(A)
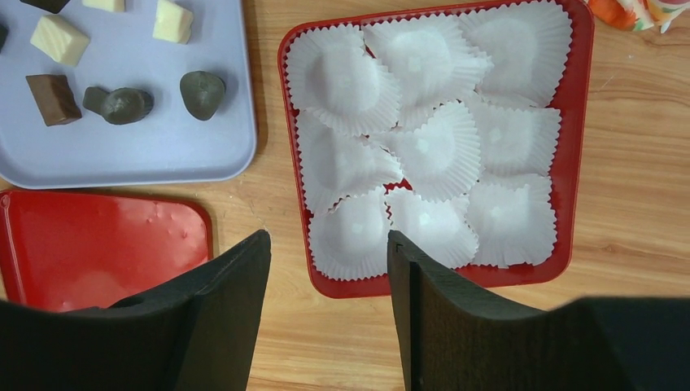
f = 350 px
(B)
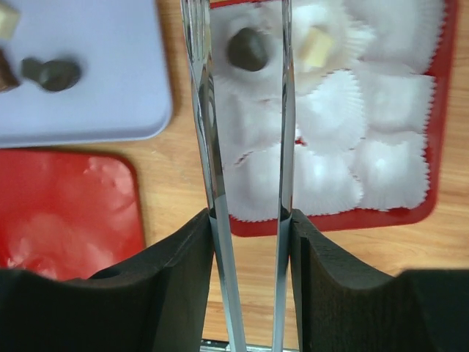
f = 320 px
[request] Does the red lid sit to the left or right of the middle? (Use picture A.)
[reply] Left
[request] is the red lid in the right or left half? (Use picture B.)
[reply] Left
